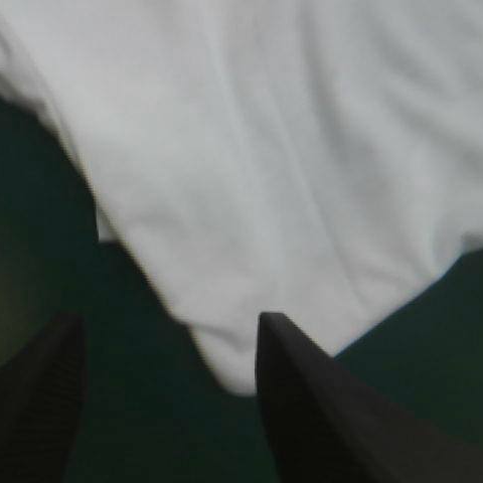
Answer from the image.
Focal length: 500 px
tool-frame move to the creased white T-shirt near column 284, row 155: Right by 2 inches; up by 1 inch; forward by 6 inches.
